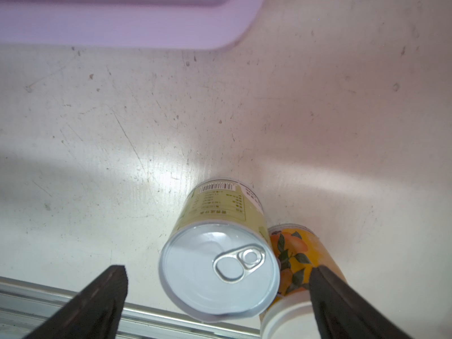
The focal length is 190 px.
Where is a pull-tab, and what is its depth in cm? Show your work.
Pixel: (246, 258)
Edge pixels: (215, 272), (265, 256)
Size in pixels = √((265 − 215)² + (272 − 256)²) = 52 px
Physical size ≈ 3.4 cm
Distance from the camera = focal length × physical size ÷ size in pixels = 190 × 3.4 ÷ 52 = 12.4 cm
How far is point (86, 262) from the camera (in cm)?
20.3
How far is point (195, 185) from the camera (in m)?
0.168
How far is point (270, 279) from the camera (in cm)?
11.3
